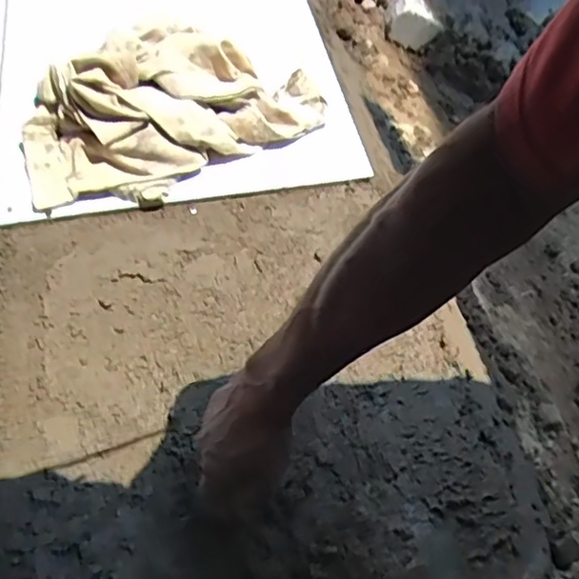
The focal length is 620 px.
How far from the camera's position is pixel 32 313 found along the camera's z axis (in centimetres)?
71.0

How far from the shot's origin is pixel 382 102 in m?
1.17

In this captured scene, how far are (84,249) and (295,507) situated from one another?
39.7 cm

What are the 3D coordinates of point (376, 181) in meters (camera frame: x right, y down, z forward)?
(0.122, -0.152, 0.867)

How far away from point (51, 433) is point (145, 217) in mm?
296

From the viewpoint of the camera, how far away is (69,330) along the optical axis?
709 mm

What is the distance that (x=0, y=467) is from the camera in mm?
617

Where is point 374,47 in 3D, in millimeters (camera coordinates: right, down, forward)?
(173, -491, 1251)

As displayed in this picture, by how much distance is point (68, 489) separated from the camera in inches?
24.01

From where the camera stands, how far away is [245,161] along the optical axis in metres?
0.84

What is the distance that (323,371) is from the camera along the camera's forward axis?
0.44 m

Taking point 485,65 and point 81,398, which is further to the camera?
point 485,65

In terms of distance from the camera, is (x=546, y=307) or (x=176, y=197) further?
(x=546, y=307)

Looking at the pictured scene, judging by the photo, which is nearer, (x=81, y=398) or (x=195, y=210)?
(x=81, y=398)

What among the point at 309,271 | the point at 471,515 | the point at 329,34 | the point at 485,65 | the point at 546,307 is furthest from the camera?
the point at 485,65

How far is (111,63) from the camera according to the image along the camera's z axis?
0.76 m

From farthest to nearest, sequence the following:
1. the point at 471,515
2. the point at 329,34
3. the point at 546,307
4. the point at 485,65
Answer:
1. the point at 485,65
2. the point at 329,34
3. the point at 546,307
4. the point at 471,515

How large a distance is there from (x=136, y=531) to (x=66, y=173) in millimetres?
462

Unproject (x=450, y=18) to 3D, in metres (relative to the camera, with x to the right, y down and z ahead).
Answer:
(0.369, -0.619, 1.411)

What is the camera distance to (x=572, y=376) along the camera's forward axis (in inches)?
37.96

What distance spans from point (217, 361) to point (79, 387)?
15.1 centimetres

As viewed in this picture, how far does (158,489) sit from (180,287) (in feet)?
0.79

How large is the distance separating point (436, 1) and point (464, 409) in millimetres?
1110
